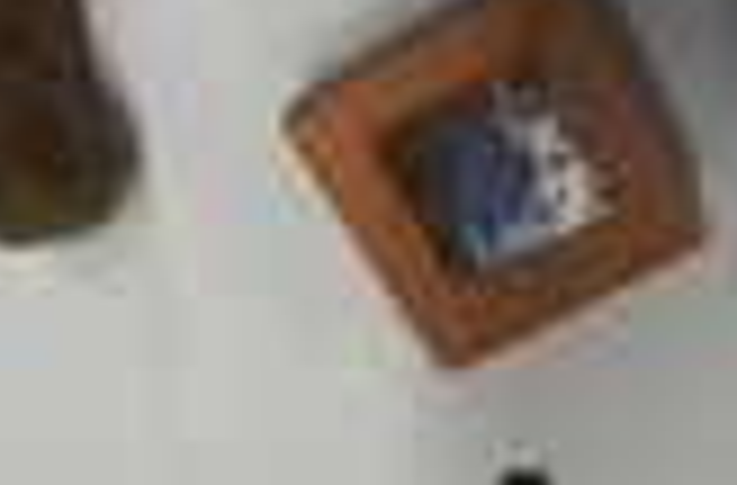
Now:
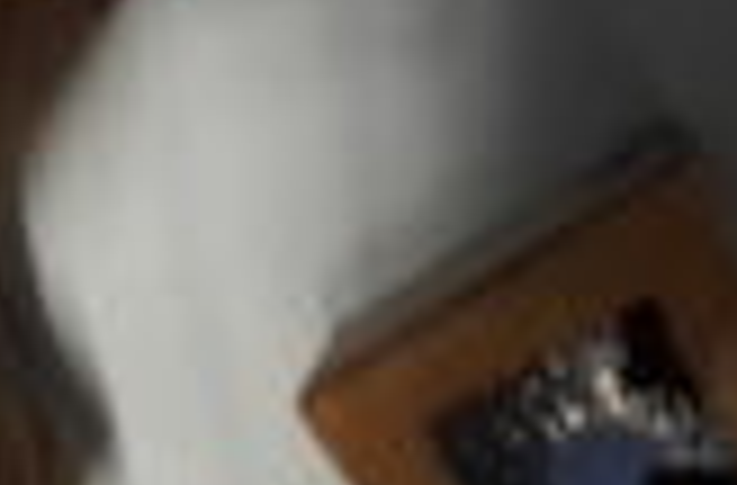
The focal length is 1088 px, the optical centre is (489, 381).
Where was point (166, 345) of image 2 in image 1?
[185, 89]
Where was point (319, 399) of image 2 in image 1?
[298, 117]
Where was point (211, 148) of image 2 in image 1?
out of view
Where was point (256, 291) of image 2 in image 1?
[253, 51]
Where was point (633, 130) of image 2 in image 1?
out of view
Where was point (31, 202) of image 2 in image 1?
out of view
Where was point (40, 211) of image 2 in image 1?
out of view
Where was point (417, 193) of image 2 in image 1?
out of view
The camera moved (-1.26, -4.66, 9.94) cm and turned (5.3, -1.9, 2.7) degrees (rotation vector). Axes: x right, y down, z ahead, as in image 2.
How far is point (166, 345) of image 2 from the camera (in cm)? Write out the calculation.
In image 1: (185, 89)
Lens distortion: small
With the camera's turn undone = (185, 89) rotated by (-5.3, 1.9, -2.7) degrees = (218, 210)
Disparity in y = 210 - 345 = -135 px
Pixels from centre = 210 - 381 = -171 px
Depth = (focal length · move down - pixels from centre · move ahead) / disparity = (1088 · (-4.66) - (-171) · 9.94) / (-135) = (-5070.08 - (-1699.74)) / (-135) = -3370.34 / (-135) = 25.0 cm
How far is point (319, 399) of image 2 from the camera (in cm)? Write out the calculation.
In image 1: (298, 117)
Lens distortion: small
With the camera's turn undone = (298, 117) rotated by (-5.3, 1.9, -2.7) degrees = (328, 231)
Disparity in y = 231 - 399 = -168 px
Pixels from centre = 231 - 381 = -150 px
Depth = (focal length · move down - pixels from centre · move ahead) / disparity = (1088 · (-4.66) - (-150) · 9.94) / (-168) = (-5070.08 - (-1491)) / (-168) = -3579.08 / (-168) = 21.3 cm
